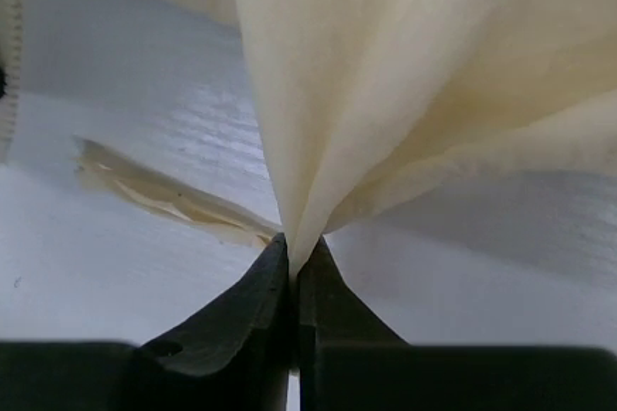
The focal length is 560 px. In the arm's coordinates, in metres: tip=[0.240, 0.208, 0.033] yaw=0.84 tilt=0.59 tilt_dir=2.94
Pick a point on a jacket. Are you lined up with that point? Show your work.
Jacket: pixel (493, 10)
Where the gripper would land: (323, 217)
Gap right in the picture ~ 0.043 m
Gap up in the picture ~ 0.061 m
Picture right, in the arm's axes = (cos(yaw), sin(yaw)) = (cos(0.84), sin(0.84)) = (0.667, 0.745)
Picture up, in the arm's axes = (-sin(yaw), cos(yaw)) = (-0.745, 0.667)
Move = gap right * picture right + gap up * picture up = 0.043 * (0.667, 0.745) + 0.061 * (-0.745, 0.667) = (-0.017, 0.073) m
Target = tip + move = (0.240, 0.208) + (-0.017, 0.073) = (0.223, 0.281) m
Distance to move = sqrt((-0.017)**2 + 0.073**2) = 0.075 m
Lined up (within 0.02 m)? 0.075 >= 0.02, so no
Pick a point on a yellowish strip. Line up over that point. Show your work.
Yellowish strip: pixel (167, 201)
Where the gripper would land: (323, 217)
Gap right in the picture ~ -0.053 m
Gap up in the picture ~ -0.002 m
Picture right, in the arm's axes = (cos(yaw), sin(yaw)) = (cos(0.84), sin(0.84)) = (0.667, 0.745)
Picture up, in the arm's axes = (-sin(yaw), cos(yaw)) = (-0.745, 0.667)
Move = gap right * picture right + gap up * picture up = -0.053 * (0.667, 0.745) + (-0.002) * (-0.745, 0.667) = (-0.034, -0.041) m
Target = tip + move = (0.240, 0.208) + (-0.034, -0.041) = (0.206, 0.167) m
Distance to move = sqrt((-0.034)**2 + (-0.041)**2) = 0.053 m
Lined up to begin with (within 0.02 m)? 0.053 >= 0.02, so no
